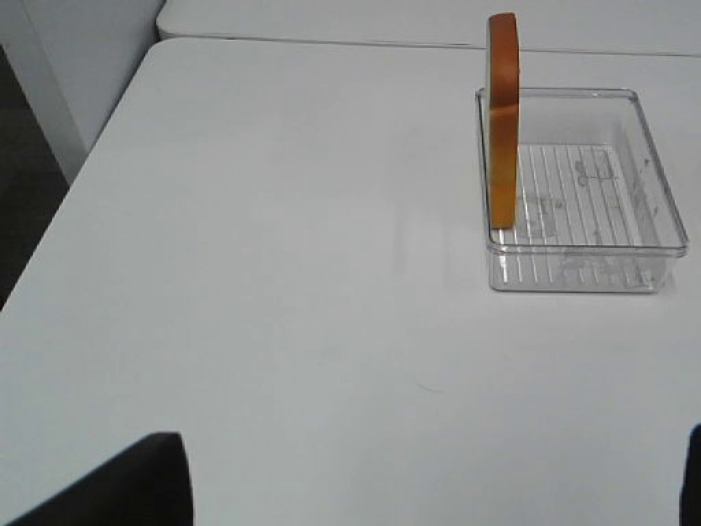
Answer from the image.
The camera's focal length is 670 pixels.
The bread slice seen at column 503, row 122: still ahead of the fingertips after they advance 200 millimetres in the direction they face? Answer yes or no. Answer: Yes
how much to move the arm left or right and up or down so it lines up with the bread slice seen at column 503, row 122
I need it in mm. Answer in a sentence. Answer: Move the gripper 50 millimetres right and 22 millimetres up.
